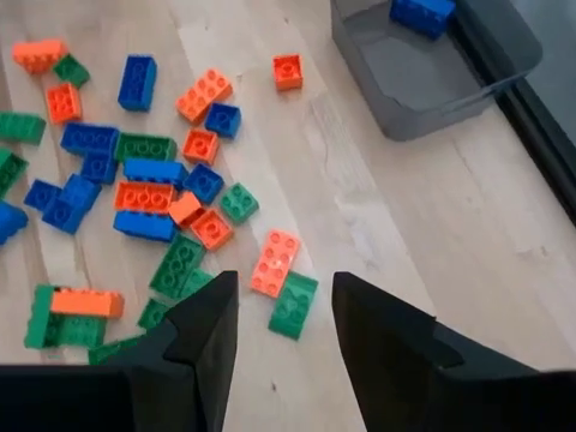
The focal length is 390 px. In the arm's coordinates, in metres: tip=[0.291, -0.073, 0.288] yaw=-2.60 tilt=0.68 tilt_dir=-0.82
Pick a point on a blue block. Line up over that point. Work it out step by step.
Blue block: at (138, 78)
Going straight down, the gripper lands at: (313, 323)
Error right in the picture ≈ -0.193 m
Error up in the picture ≈ 0.280 m
Picture right, in the arm's axes = (cos(yaw), sin(yaw)) = (cos(-2.60), sin(-2.60)) = (-0.857, -0.516)
Picture up, in the arm's axes = (-sin(yaw), cos(yaw)) = (0.516, -0.857)
Move = error right · picture right + error up · picture up = -0.193 · (-0.857, -0.516) + 0.280 · (0.516, -0.857) = (0.310, -0.140) m
New position = tip + move = (0.291, -0.073) + (0.310, -0.140) = (0.601, -0.213) m
Distance to move = √(0.310² + (-0.140)²) = 0.340 m
Lined up to begin with (within 0.02 m)? 0.340 ≥ 0.02, so no
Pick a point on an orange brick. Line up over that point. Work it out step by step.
Orange brick: at (282, 244)
Going straight down, the gripper lands at: (313, 323)
Error right in the picture ≈ -0.027 m
Error up in the picture ≈ 0.077 m
Picture right, in the arm's axes = (cos(yaw), sin(yaw)) = (cos(-2.60), sin(-2.60)) = (-0.857, -0.516)
Picture up, in the arm's axes = (-sin(yaw), cos(yaw)) = (0.516, -0.857)
Move = error right · picture right + error up · picture up = -0.027 · (-0.857, -0.516) + 0.077 · (0.516, -0.857) = (0.063, -0.052) m
New position = tip + move = (0.291, -0.073) + (0.063, -0.052) = (0.354, -0.125) m
Distance to move = √(0.063² + (-0.052)²) = 0.082 m
Lined up to begin with (within 0.02 m)? 0.082 ≥ 0.02, so no
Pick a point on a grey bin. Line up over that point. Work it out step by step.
Grey bin: at (426, 90)
Going straight down, the gripper lands at: (313, 323)
Error right in the picture ≈ 0.137 m
Error up in the picture ≈ 0.253 m
Picture right, in the arm's axes = (cos(yaw), sin(yaw)) = (cos(-2.60), sin(-2.60)) = (-0.857, -0.516)
Picture up, in the arm's axes = (-sin(yaw), cos(yaw)) = (0.516, -0.857)
Move = error right · picture right + error up · picture up = 0.137 · (-0.857, -0.516) + 0.253 · (0.516, -0.857) = (0.013, -0.288) m
New position = tip + move = (0.291, -0.073) + (0.013, -0.288) = (0.304, -0.361) m
Distance to move = √(0.013² + (-0.288)²) = 0.288 m
Lined up to begin with (within 0.02 m)? 0.288 ≥ 0.02, so no
